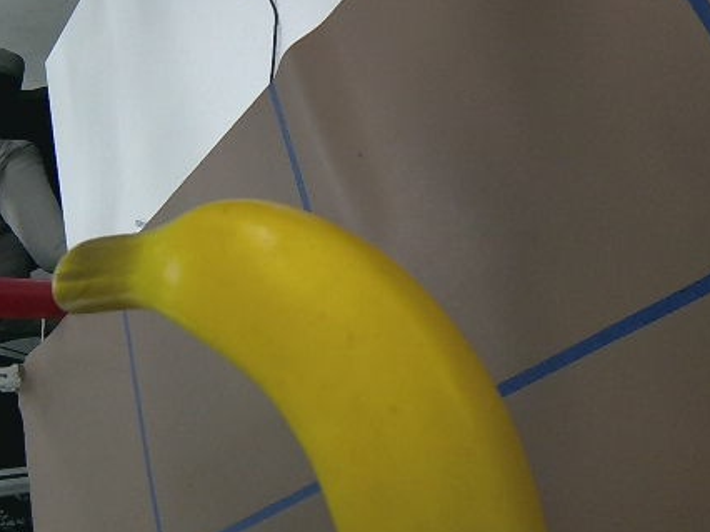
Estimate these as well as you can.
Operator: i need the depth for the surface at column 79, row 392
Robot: 47.7 in
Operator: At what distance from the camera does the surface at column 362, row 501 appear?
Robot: 5.9 in
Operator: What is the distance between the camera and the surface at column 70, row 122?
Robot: 63.4 in
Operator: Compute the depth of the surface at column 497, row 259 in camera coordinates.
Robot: 23.0 in
